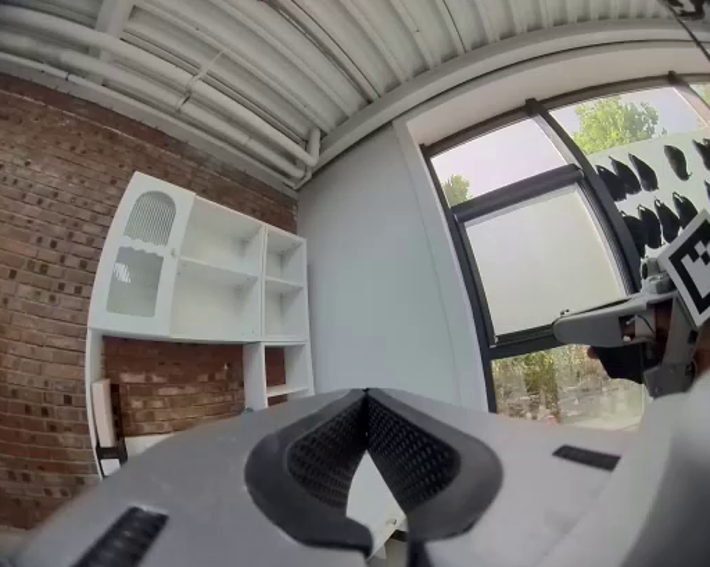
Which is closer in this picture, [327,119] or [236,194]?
[236,194]

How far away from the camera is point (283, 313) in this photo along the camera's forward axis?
1346 millimetres

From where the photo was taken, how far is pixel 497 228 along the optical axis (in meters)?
1.112

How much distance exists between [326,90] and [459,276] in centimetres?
164.0

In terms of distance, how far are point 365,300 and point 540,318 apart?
38.83 inches

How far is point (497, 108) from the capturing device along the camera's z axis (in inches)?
43.64

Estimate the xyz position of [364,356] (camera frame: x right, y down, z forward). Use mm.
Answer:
(48, 411, 1128)

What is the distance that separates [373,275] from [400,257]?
18.8 centimetres

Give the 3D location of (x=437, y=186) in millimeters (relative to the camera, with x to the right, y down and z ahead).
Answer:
(571, -681, 1314)

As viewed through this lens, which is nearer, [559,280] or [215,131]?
[559,280]

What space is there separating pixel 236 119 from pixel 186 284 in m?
1.116

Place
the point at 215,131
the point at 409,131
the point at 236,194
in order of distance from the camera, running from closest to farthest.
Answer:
the point at 215,131 < the point at 409,131 < the point at 236,194

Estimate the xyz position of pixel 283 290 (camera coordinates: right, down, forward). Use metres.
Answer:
(-0.452, 0.044, 1.288)

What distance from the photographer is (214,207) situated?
0.925 metres

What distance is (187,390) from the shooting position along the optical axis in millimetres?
841

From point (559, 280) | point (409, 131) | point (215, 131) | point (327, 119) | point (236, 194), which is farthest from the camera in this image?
point (327, 119)

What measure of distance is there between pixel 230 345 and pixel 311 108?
182.8 cm

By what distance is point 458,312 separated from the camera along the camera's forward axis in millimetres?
869

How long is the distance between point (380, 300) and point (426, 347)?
355 millimetres

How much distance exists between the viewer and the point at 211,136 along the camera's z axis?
109.8cm

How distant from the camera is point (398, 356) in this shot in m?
1.005

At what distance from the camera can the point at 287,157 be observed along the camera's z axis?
5.004 ft
